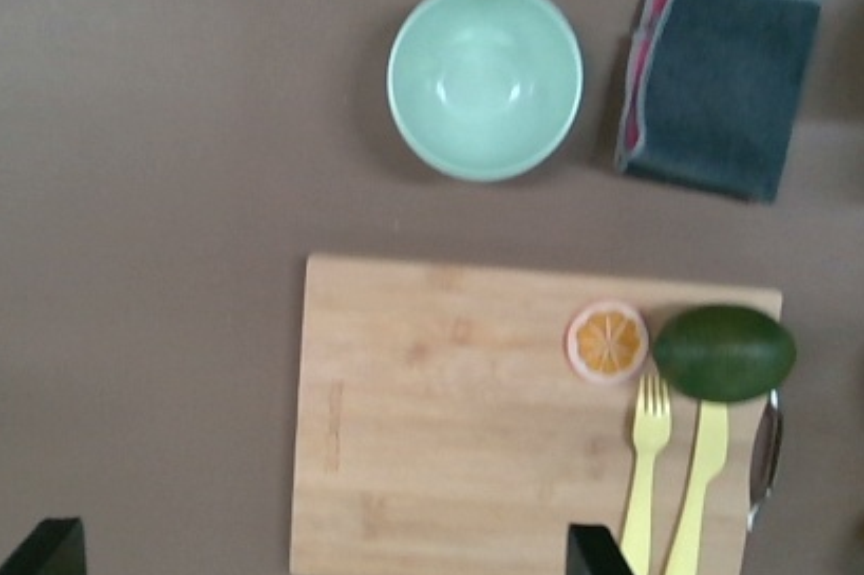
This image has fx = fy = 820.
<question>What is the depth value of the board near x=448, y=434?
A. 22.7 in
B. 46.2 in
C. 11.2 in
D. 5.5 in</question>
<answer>A</answer>
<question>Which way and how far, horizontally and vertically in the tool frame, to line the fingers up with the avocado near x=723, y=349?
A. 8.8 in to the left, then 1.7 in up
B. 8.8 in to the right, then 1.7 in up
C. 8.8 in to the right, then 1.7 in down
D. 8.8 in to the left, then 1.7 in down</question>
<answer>C</answer>
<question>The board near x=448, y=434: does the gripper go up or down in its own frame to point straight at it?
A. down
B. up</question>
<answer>A</answer>
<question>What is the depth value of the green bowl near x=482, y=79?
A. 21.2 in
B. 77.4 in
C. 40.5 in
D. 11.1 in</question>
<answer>A</answer>
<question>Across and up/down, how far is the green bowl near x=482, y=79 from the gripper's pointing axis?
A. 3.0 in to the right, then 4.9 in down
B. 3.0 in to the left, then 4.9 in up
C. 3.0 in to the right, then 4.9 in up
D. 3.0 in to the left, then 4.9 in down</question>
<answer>C</answer>
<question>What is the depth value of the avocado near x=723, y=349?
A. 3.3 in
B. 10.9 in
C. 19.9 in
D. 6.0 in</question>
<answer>C</answer>
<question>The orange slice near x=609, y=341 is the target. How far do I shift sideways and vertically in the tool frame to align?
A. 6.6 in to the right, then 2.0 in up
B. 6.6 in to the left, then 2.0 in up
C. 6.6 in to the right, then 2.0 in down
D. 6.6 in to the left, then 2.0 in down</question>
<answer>C</answer>
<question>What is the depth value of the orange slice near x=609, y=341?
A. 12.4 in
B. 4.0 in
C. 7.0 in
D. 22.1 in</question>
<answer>D</answer>
